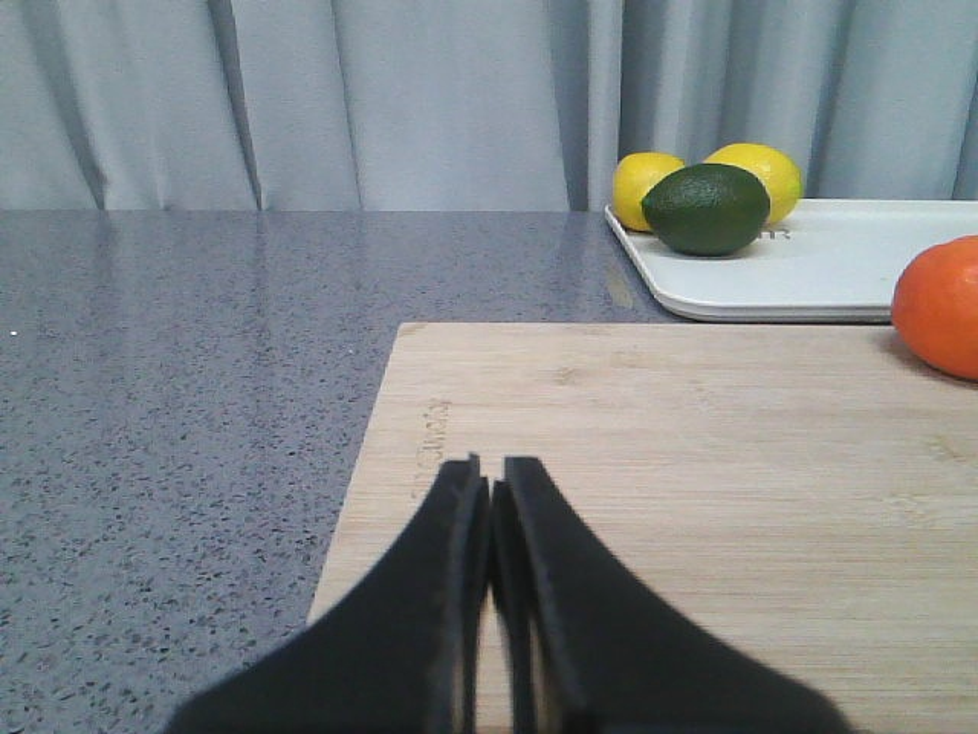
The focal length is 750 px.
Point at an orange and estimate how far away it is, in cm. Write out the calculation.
Position in the image: (940, 306)
Edges: (934, 246), (934, 367)
Size in the image = 367 − 246 = 121 px
True size ≈ 5.4 cm
Depth = focal length × true size ÷ size in the image = 750 × 5.4 ÷ 121 = 33.5 cm
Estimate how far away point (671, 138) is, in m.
0.683
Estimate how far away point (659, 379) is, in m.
0.326
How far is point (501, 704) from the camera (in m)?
0.173
